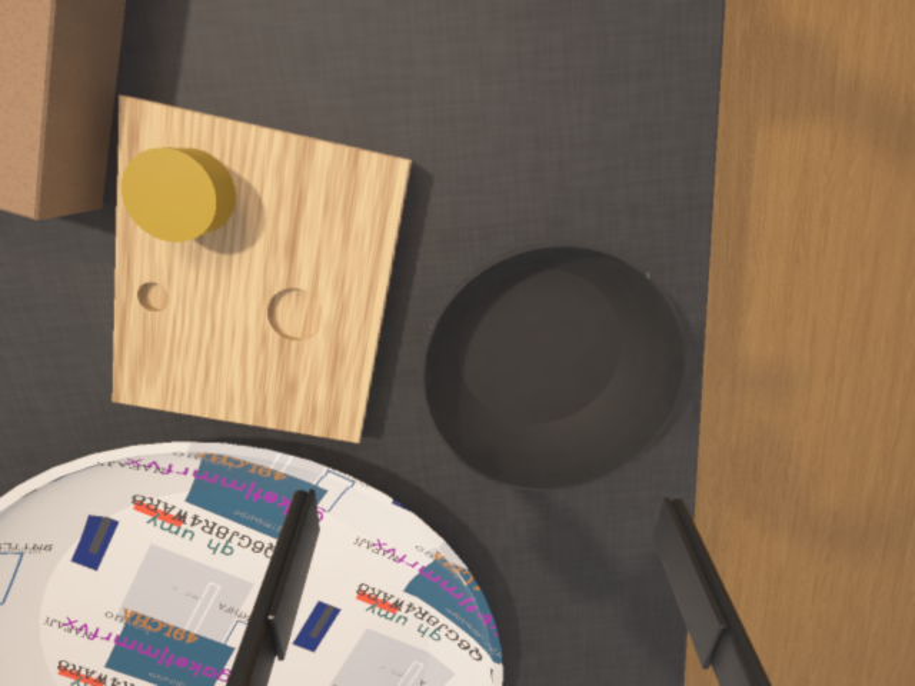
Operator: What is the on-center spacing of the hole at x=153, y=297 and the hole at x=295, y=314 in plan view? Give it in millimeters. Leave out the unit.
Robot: 51
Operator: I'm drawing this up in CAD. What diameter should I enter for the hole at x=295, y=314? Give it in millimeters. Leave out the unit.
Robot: 21
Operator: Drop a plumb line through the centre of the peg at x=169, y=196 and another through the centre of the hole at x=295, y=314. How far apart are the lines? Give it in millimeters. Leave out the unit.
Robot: 54
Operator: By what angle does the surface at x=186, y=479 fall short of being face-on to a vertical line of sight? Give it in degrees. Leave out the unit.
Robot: 26
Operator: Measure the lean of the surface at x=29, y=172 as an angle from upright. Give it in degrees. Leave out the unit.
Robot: 90
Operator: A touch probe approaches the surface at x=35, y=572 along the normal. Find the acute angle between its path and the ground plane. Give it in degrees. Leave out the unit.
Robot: 65
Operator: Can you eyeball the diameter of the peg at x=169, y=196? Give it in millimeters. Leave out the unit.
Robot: 29
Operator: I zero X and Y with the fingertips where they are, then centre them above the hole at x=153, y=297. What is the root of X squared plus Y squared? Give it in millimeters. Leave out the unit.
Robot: 118
